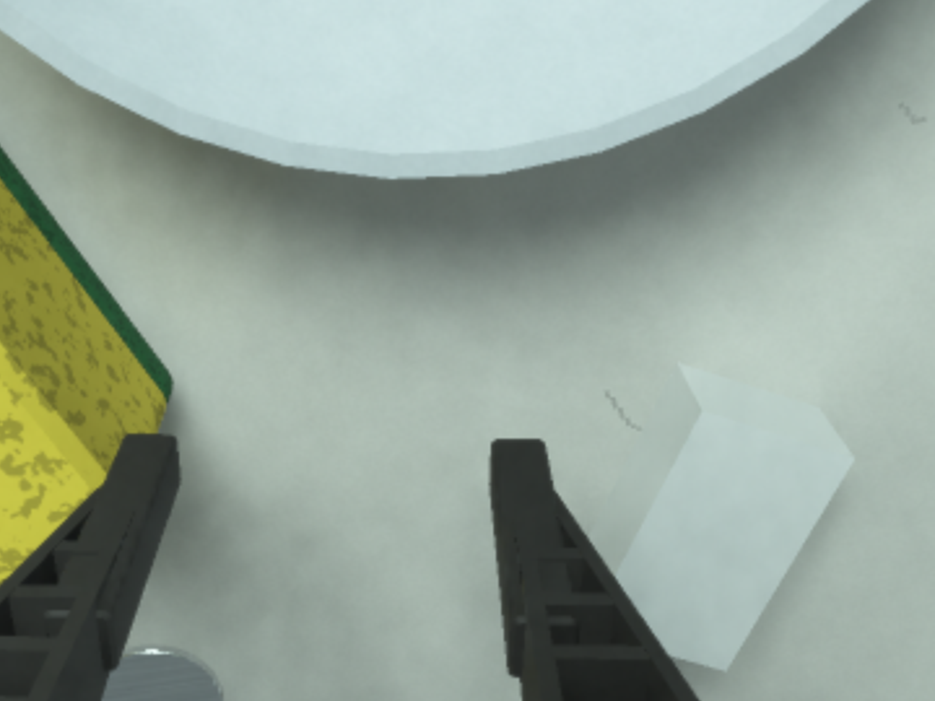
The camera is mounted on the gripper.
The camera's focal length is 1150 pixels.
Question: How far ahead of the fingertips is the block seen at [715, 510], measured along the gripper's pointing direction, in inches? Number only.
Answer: 0.9

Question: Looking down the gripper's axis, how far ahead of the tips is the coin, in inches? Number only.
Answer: 1.3

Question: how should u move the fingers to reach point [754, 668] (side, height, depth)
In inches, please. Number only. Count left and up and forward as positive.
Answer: -2.9, -2.7, 1.5

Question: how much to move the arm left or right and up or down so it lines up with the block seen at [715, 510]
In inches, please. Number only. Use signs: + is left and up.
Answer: -2.3, -0.9

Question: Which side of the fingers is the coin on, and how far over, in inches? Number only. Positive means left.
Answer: 1.4

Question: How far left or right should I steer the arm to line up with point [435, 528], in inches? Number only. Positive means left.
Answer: -0.6

